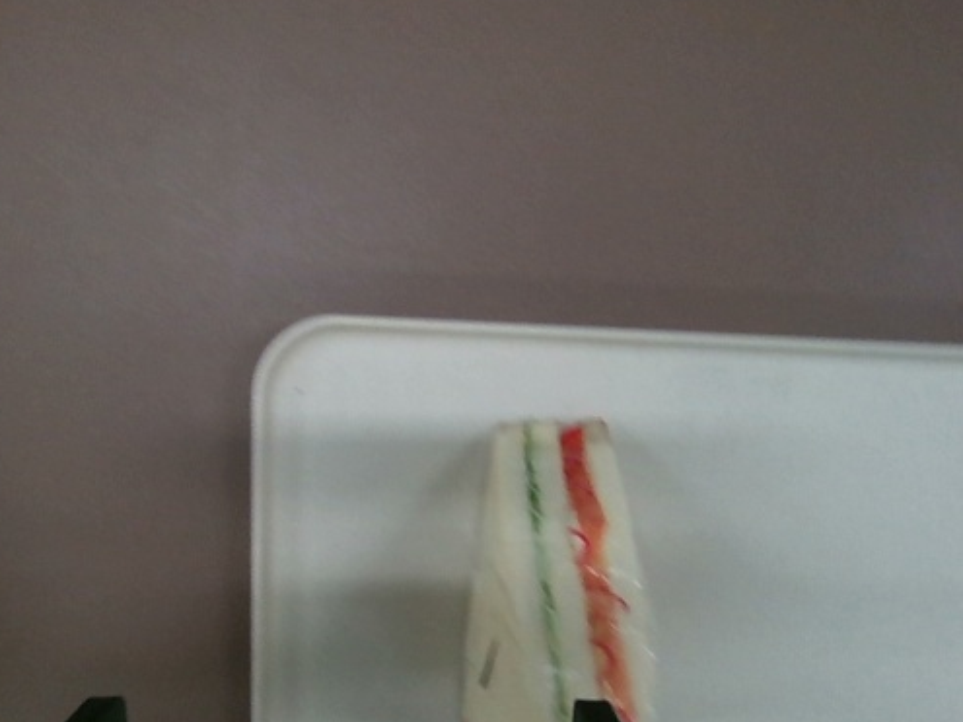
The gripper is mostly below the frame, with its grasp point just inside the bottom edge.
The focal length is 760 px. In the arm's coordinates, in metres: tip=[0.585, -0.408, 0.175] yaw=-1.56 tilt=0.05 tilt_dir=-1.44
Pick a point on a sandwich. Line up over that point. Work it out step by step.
Sandwich: at (553, 584)
Going straight down, the gripper lands at: (360, 525)
Error right in the picture ≈ 0.071 m
Error up in the picture ≈ -0.010 m
Picture right, in the arm's axes = (cos(yaw), sin(yaw)) = (cos(-1.56), sin(-1.56)) = (0.011, -1.000)
Picture up, in the arm's axes = (-sin(yaw), cos(yaw)) = (1.000, 0.011)
Move = error right × picture right + error up × picture up = 0.071 × (0.011, -1.000) + (-0.010) × (1.000, 0.011) = (-0.009, -0.071) m
Target = tip + move = (0.585, -0.408) + (-0.009, -0.071) = (0.576, -0.479) m
Distance to move = √((-0.009)² + (-0.071)²) = 0.072 m
Lined up before moving (within 0.02 m)? 0.072 ≥ 0.02, so no
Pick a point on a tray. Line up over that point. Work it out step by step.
Tray: at (835, 495)
Going straight down, the gripper lands at: (360, 525)
Error right in the picture ≈ 0.216 m
Error up in the picture ≈ 0.008 m
Picture right, in the arm's axes = (cos(yaw), sin(yaw)) = (cos(-1.56), sin(-1.56)) = (0.011, -1.000)
Picture up, in the arm's axes = (-sin(yaw), cos(yaw)) = (1.000, 0.011)
Move = error right × picture right + error up × picture up = 0.216 × (0.011, -1.000) + 0.008 × (1.000, 0.011) = (0.010, -0.216) m
Target = tip + move = (0.585, -0.408) + (0.010, -0.216) = (0.595, -0.624) m
Distance to move = √(0.010² + (-0.216)²) = 0.216 m
Lined up before moving (within 0.02 m)? 0.216 ≥ 0.02, so no
